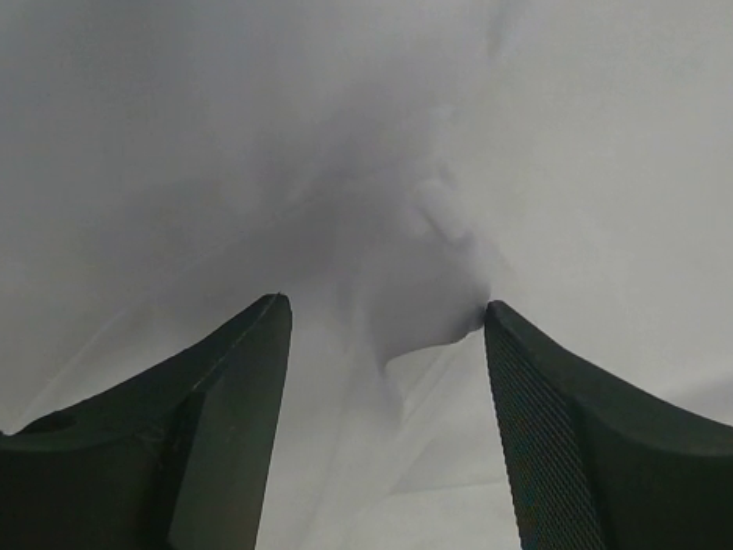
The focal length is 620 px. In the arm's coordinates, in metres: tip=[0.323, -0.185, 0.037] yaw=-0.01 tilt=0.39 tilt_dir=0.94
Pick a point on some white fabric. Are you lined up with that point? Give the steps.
White fabric: pixel (394, 91)
Spot straight below the gripper: (363, 258)
Gap right in the picture ≈ 0.008 m
Gap up in the picture ≈ 0.047 m
Picture right, in the arm's axes = (cos(yaw), sin(yaw)) = (cos(-0.01), sin(-0.01)) = (1.000, -0.010)
Picture up, in the arm's axes = (-sin(yaw), cos(yaw)) = (0.010, 1.000)
Move = gap right * picture right + gap up * picture up = 0.008 * (1.000, -0.010) + 0.047 * (0.010, 1.000) = (0.008, 0.047) m
New position = tip + move = (0.323, -0.185) + (0.008, 0.047) = (0.331, -0.138) m
Length of the move = sqrt(0.008^2 + 0.047^2) = 0.048 m
Lined up (within 0.02 m)? 0.048 >= 0.02, so no
